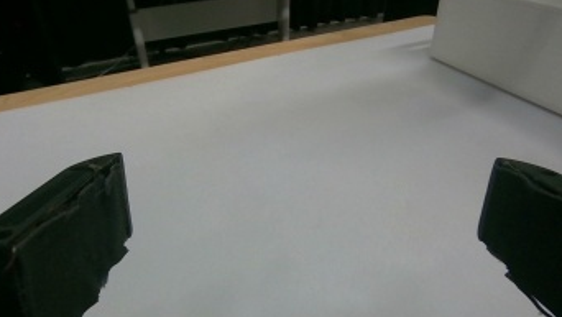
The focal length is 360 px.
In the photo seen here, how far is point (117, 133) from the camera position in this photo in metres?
0.330

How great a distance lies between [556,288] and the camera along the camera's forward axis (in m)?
0.073

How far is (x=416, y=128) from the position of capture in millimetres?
340

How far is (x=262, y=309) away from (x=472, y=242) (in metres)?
0.142

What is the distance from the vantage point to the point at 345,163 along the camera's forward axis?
0.296 meters

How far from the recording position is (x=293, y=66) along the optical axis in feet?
1.510

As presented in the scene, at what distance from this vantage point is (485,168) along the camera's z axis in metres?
0.293

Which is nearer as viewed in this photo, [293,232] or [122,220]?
[122,220]

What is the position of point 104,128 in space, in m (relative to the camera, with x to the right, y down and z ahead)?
(-0.170, -0.028, 0.337)

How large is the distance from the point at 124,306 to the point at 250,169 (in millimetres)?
135

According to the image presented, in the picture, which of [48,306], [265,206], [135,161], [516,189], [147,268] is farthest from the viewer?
[135,161]

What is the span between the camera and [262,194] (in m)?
0.265

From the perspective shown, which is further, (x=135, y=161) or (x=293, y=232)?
(x=135, y=161)

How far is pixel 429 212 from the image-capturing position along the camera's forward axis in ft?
0.831

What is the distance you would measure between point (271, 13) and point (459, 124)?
5.638ft

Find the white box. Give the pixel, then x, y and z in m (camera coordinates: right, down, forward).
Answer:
[531, 50], at (0.250, -0.108, 0.359)

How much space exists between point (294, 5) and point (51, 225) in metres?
2.570

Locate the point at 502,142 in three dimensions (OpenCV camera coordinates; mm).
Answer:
(198, -15, 323)
